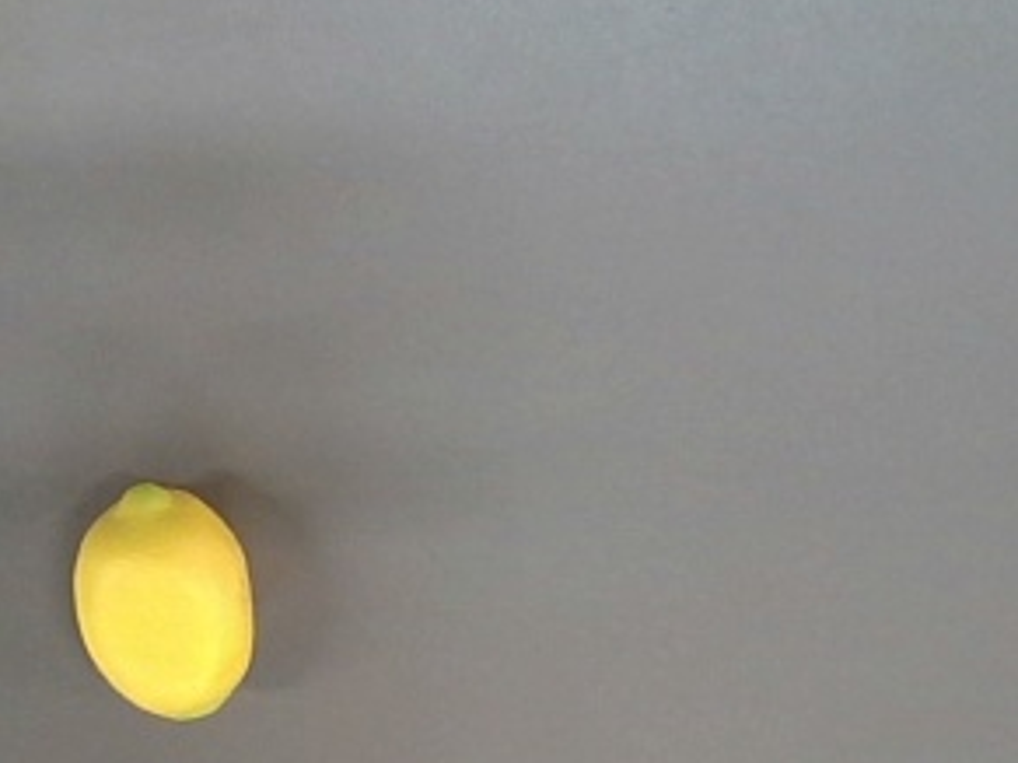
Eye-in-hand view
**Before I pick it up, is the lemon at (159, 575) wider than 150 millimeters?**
no

